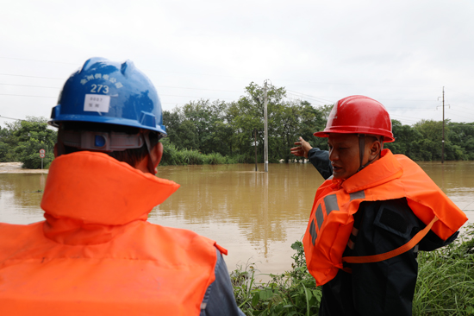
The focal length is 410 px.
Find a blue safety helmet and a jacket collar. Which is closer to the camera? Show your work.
Blue safety helmet: pixel (109, 97), depth ≈ 93.2 cm
Jacket collar: pixel (102, 189), depth ≈ 83.6 cm
Comparison: 83.6 < 93.2
Closer: jacket collar
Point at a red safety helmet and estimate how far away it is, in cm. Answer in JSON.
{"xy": [358, 118], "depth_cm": 151.8}
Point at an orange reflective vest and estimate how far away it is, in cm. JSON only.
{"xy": [372, 189], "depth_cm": 135.5}
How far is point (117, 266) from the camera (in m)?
0.828
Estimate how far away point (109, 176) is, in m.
0.836
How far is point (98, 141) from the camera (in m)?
0.903
